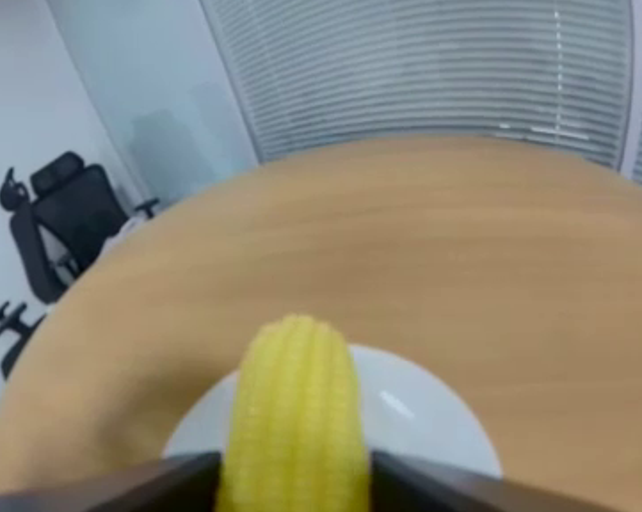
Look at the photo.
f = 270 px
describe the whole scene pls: The view looks across a light wood table with a rounded edge, with a white plate near the bottom and a yellow corn cob between two dark gripper fingers in front of it. Behind the table there are closed horizontal blinds and a pale wall or glass panel. A black office chair with a headrest is off to the left, with part of another black chair or armrest below it.
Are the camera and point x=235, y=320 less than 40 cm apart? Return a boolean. True
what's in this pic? A yellow ear of corn between dark gripper fingers, above a white plate on a light wood table.
